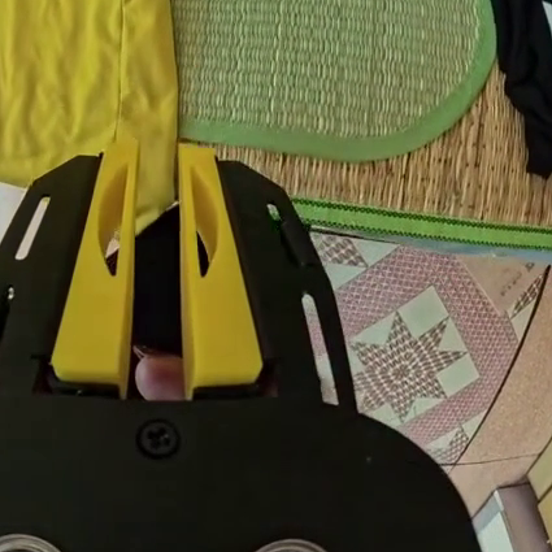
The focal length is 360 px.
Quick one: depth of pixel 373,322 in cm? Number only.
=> 95.2
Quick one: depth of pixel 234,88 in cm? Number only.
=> 20.9
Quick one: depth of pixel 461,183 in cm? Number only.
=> 22.8
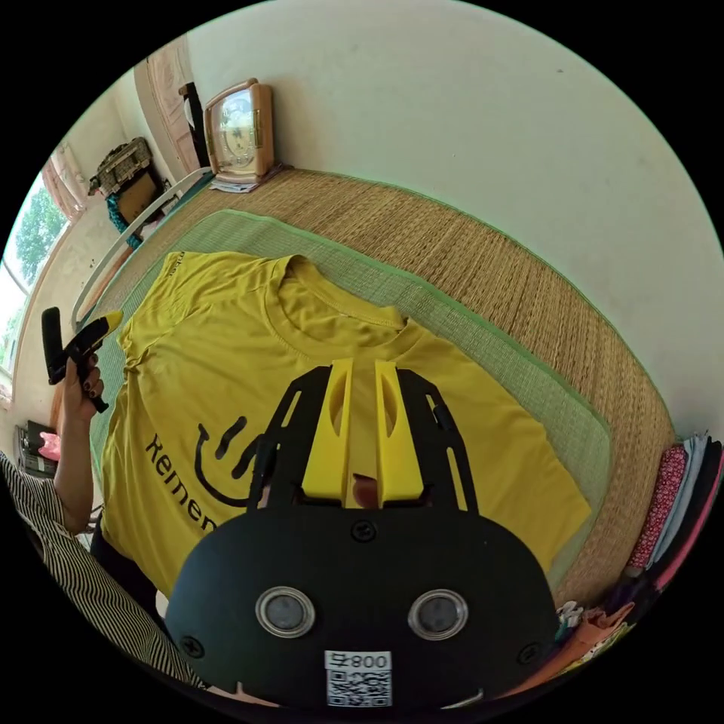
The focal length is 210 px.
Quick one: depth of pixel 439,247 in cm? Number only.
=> 35.0
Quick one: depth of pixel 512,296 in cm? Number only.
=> 31.6
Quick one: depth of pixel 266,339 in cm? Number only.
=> 30.3
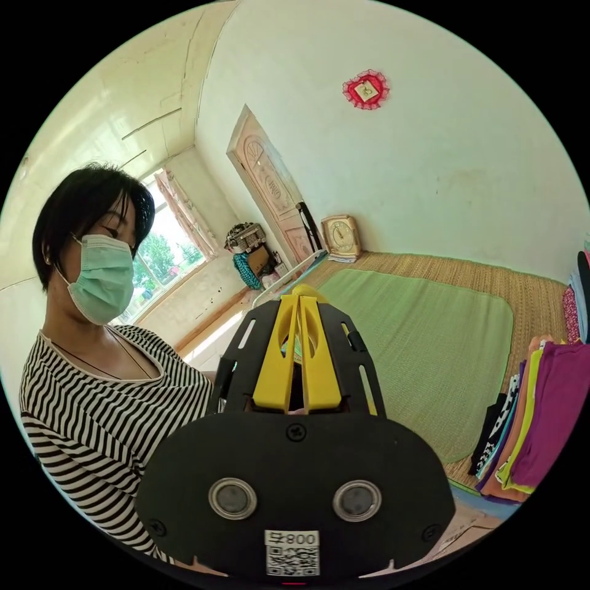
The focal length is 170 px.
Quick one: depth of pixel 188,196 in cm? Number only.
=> 275.7
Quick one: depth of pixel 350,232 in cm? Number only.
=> 132.4
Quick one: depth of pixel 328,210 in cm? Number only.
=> 144.4
